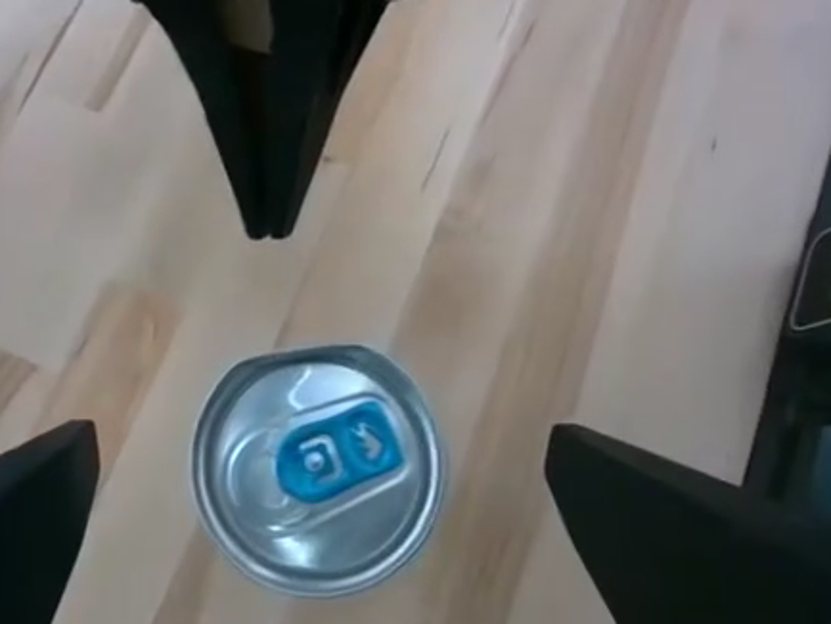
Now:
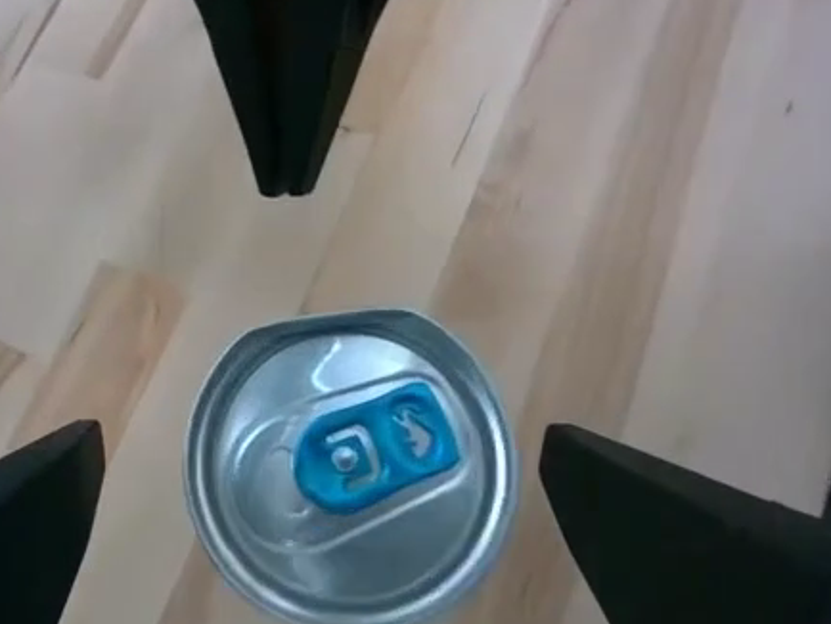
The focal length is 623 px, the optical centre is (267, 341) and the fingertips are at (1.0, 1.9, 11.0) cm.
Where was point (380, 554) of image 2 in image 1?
[341, 534]
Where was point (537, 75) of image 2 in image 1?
[497, 108]
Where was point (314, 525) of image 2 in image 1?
[291, 513]
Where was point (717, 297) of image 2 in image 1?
[651, 312]
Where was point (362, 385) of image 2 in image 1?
[328, 404]
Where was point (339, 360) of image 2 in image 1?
[310, 384]
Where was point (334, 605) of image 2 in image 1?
[307, 575]
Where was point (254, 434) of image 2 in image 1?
[243, 443]
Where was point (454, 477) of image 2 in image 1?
[398, 475]
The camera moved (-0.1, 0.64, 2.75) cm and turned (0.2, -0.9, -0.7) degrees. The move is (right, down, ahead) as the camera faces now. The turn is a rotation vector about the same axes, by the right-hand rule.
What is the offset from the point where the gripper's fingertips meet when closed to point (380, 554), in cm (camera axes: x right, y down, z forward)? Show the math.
Same point in image 1: (341, 534)
Lens distortion: small
Without the rotation = (341, 534) rotated by (-0.2, 0.9, 0.7) degrees = (349, 538)
Parallax in x = 349 − 380 = -31 px
Pixels from centre = 349 − 267 = 82 px
Depth = (focal length × move right − pixels from centre × move ahead) / parallax = (623 × (-0.1) − 82 × 2.75) / (-31) = (-62.3 − 225.5) / (-31) = -287.8 / (-31) = 9.3 cm
Right of the camera = (x − centre x) × depth / focal length = (380 − 267) × 9.3 / 623 = 1.7 cm
Down from the camera = (y − centre y) × depth / focal length = (554 − 341) × 9.3 / 623 = 3.2 cm
From the fingertips = (right, down, depth) − fingertips = (1.7, 3.2, 9.3) − (1.0, 1.9, 11.0) = (0.7, 1.3, -1.7) cm
Between the fingers? yes
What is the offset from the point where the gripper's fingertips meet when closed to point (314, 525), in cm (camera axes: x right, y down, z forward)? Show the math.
Same point in image 1: (291, 513)
Lens distortion: small
Without the rotation = (291, 513) rotated by (-0.2, 0.9, 0.7) degrees = (299, 516)
Parallax in x = 299 − 314 = -15 px
Pixels from centre = 299 − 267 = 32 px
Depth = (focal length × move right − pixels from centre × move ahead) / parallax = (623 × (-0.1) − 32 × 2.75) / (-15) = (-62.3 − 88) / (-15) = -150.3 / (-15) = 10.0 cm
Right of the camera = (x − centre x) × depth / focal length = (314 − 267) × 10.0 / 623 = 0.8 cm
Down from the camera = (y − centre y) × depth / focal length = (525 − 341) × 10.0 / 623 = 3.0 cm
From the fingertips = (right, down, depth) − fingertips = (0.8, 3.0, 10.0) − (1.0, 1.9, 11.0) = (-0.2, 1.1, -1.0) cm
Between the fingers? yes
